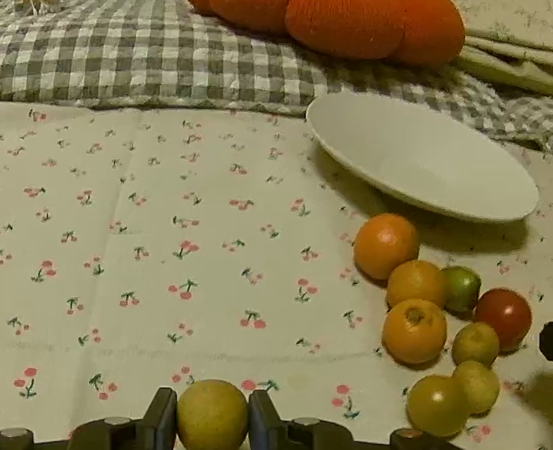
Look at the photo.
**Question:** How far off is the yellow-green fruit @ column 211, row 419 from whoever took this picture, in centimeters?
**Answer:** 12.5 cm

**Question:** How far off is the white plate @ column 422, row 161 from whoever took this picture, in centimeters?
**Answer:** 43.5 cm

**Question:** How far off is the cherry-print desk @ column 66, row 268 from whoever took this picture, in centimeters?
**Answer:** 25.0 cm

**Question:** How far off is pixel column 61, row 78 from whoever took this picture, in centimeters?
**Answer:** 41.4 cm

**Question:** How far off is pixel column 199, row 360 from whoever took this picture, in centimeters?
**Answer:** 21.7 cm

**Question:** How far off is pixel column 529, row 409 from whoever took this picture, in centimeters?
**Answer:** 22.1 cm

